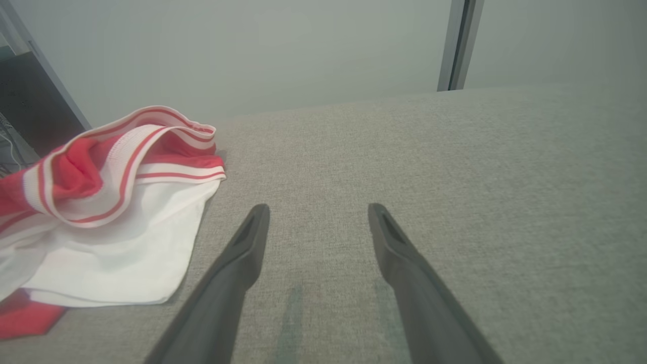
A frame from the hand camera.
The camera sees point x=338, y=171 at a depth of 8.2 inches.
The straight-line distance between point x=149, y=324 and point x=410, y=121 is 10.8 inches.
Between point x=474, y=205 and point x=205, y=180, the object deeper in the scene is point x=205, y=180.
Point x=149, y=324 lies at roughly 5.2 inches from the camera.
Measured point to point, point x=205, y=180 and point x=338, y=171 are 4.5 inches apart.
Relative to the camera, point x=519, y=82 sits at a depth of 23.5 inches.
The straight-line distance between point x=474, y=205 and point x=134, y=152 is 9.5 inches.
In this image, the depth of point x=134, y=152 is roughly 7.0 inches.
